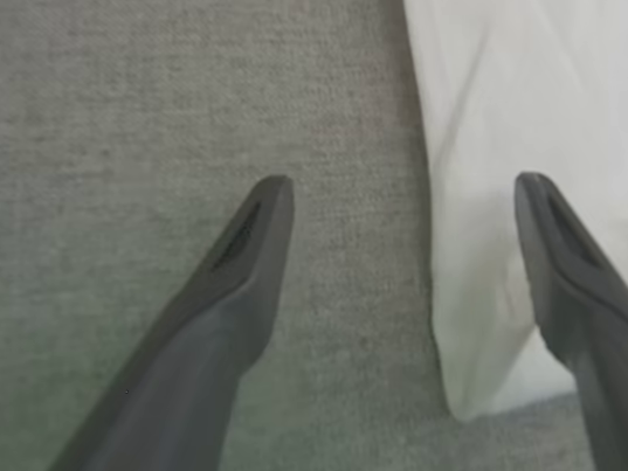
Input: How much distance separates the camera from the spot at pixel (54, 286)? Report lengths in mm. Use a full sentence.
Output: The camera sees the spot at pixel (54, 286) at a depth of 111 mm.
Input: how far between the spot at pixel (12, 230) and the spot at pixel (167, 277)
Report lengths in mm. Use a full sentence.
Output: The direct distance between the spot at pixel (12, 230) and the spot at pixel (167, 277) works out to 29 mm.
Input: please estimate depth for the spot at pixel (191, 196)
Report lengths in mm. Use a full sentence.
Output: The depth of the spot at pixel (191, 196) is 118 mm.
